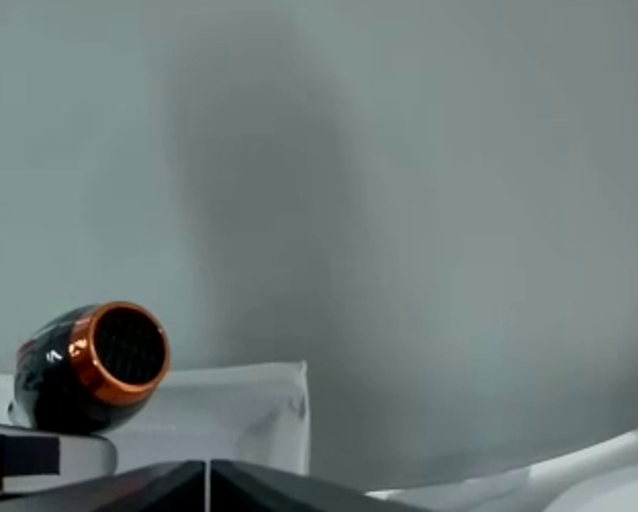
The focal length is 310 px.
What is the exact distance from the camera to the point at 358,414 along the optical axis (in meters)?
0.462

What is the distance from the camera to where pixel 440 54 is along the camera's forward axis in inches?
14.65

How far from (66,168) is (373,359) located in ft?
1.789

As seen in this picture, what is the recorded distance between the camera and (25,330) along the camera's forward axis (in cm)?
41.0

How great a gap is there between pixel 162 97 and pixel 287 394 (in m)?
0.392

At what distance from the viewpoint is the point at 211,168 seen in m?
0.381

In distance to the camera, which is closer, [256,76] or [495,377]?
[256,76]

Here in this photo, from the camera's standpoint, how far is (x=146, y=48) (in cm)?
34.3

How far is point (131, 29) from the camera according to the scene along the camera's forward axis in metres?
0.336

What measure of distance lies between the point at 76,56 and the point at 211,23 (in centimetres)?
21.3

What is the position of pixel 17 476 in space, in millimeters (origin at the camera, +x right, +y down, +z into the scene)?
(-124, 96, 69)

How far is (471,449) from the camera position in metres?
0.485

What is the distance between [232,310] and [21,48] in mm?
573

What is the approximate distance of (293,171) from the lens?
0.388 m

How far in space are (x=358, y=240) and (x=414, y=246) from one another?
2.83 inches

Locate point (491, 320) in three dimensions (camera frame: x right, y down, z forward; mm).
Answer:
(250, 83, 440)

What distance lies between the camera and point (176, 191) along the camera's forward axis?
15.07 inches

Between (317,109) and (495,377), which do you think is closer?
(317,109)

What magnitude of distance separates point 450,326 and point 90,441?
0.443 m

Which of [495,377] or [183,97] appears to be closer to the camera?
[183,97]

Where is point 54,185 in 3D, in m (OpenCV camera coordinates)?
(-0.401, -0.130, 0.366)
